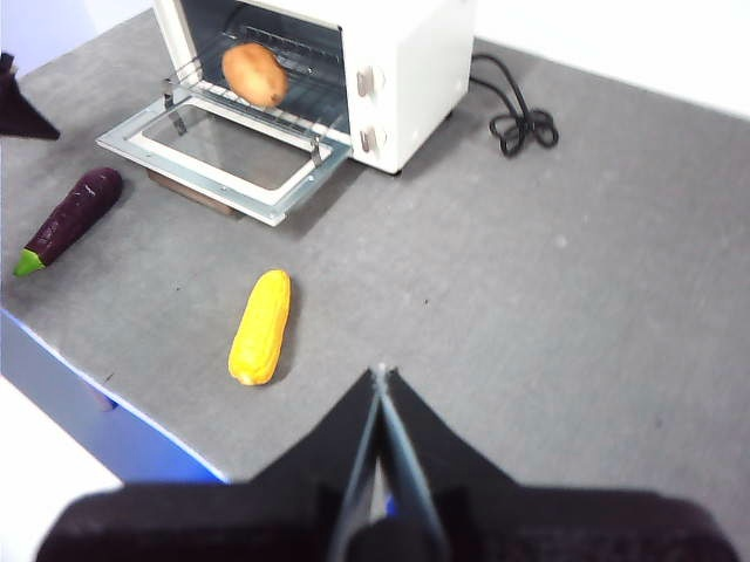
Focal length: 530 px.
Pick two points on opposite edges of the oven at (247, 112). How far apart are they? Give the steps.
Physical size ≈ 41.0 cm
Opposite edges: (138, 112), (448, 112)
Size in the image = 448 − 138 = 310 px
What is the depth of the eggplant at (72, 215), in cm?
60.3
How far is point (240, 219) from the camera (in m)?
0.652
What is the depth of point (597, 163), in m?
0.703
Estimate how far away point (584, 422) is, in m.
0.492
